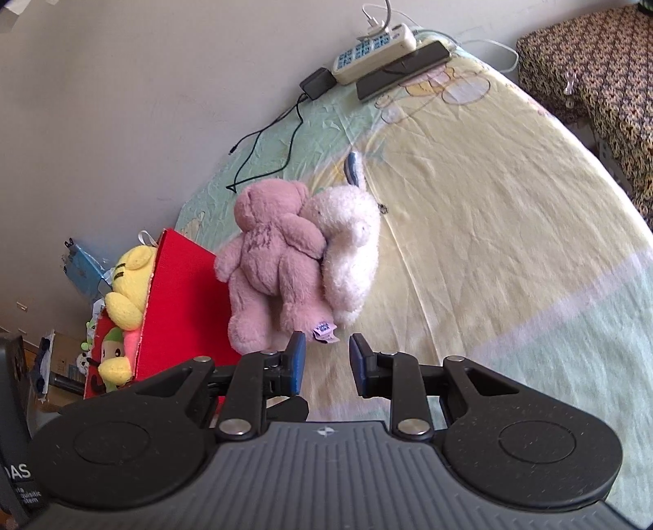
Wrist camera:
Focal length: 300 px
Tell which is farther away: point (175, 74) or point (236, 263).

point (175, 74)

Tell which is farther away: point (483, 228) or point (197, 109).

point (197, 109)

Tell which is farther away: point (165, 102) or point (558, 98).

point (165, 102)

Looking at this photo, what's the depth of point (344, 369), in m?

0.252

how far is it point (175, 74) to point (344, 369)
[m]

0.669

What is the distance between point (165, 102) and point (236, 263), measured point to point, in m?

0.566

